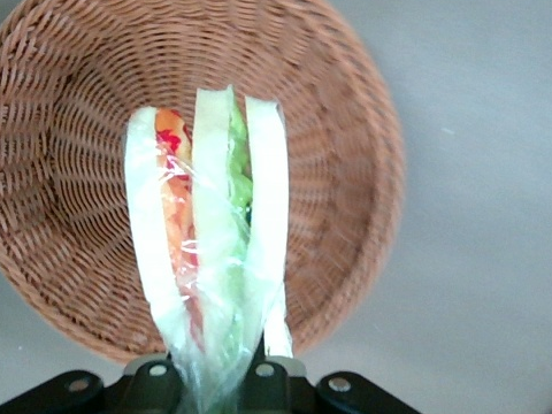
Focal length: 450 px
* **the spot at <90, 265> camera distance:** 35.3 centimetres
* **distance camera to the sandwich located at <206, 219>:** 13.3 centimetres
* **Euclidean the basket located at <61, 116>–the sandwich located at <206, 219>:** 24.4 centimetres
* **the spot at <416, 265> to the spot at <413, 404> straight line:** 13.3 centimetres
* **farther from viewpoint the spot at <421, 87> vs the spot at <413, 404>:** The spot at <413, 404>
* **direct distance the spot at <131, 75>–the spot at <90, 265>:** 15.4 centimetres
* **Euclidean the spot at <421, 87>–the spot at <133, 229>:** 25.2 centimetres
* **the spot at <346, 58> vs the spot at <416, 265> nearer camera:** The spot at <346, 58>
